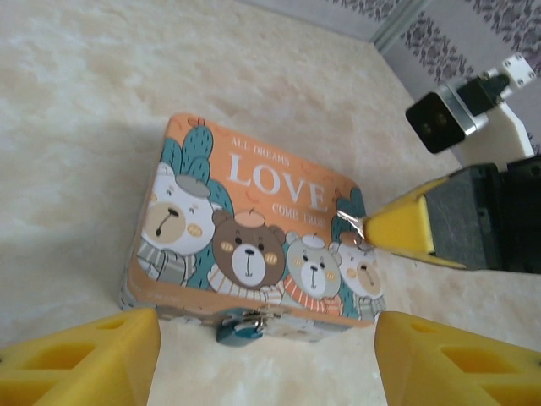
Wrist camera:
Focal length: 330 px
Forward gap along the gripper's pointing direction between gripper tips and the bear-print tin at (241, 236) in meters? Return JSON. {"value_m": 0.108}
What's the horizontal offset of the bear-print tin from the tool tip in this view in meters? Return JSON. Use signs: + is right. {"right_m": -0.016}
